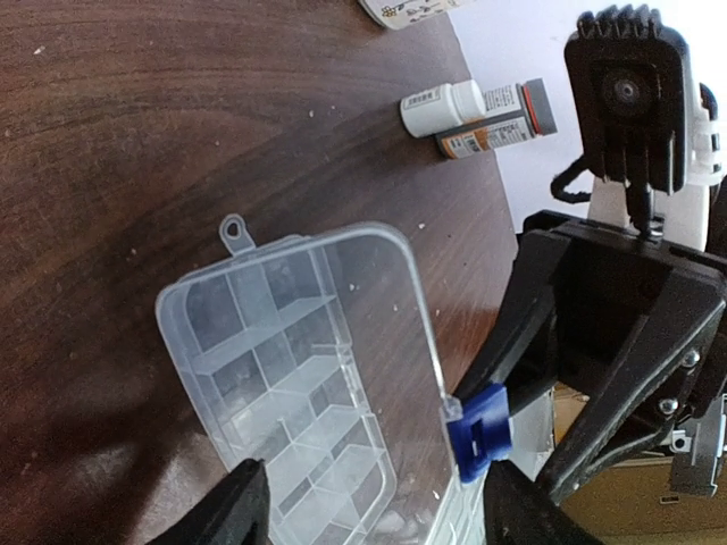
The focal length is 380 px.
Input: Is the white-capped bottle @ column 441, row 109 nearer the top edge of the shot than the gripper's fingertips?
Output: yes
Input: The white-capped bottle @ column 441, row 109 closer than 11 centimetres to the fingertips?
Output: no
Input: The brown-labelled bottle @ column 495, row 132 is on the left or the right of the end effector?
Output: right
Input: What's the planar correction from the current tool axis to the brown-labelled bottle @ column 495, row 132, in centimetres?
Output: right: 9.9, up: 8.2
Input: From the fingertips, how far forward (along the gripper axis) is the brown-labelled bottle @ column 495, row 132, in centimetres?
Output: 26.1
